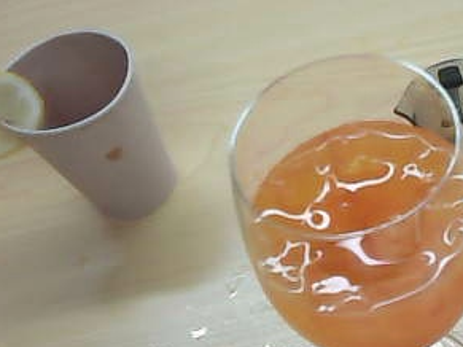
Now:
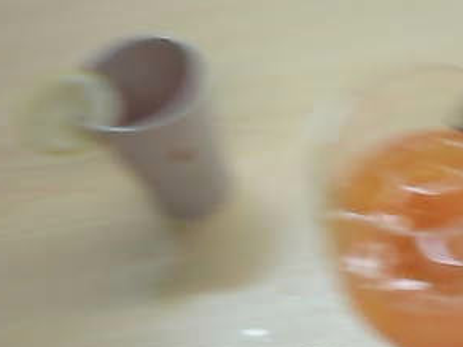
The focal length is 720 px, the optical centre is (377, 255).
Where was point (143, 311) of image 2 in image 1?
[87, 317]
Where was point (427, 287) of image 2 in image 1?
[355, 289]
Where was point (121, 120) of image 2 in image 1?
[49, 120]
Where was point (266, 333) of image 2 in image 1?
[215, 333]
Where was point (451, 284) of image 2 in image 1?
[379, 284]
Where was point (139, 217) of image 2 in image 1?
[78, 219]
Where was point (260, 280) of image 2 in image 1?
[206, 279]
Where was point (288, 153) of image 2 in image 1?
[231, 145]
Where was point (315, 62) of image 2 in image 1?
[255, 48]
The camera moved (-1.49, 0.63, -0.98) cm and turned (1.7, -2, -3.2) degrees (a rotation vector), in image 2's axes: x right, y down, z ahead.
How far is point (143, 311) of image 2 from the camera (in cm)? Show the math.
In image 1: (87, 317)
Lens distortion: small
Without the rotation = (87, 317) rotated by (-1.7, 2, 3.2) degrees = (112, 322)
Parallax in x = 112 − 143 = -31 px
Pixels from centre = 112 − 377 = -265 px
Depth = (focal length × move right − pixels from centre × move ahead) / parallax = (720 × (-1.49) − (-265) × (-0.98)) / (-31) = (-1072.8 − 259.7) / (-31) = -1332.5 / (-31) = 43.0 cm
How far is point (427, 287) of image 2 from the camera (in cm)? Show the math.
In image 1: (355, 289)
Lens distortion: small
Without the rotation = (355, 289) rotated by (-1.7, 2, 3.2) degrees = (378, 310)
Parallax in x = 378 − 427 = -49 px
Pixels from centre = 378 − 377 = 1 px
Depth = (focal length × move right − pixels from centre × move ahead) / parallax = (720 × (-1.49) − 1 × (-0.98)) / (-49) = (-1072.8 − (-0.98)) / (-49) = -1071.82 / (-49) = 21.9 cm
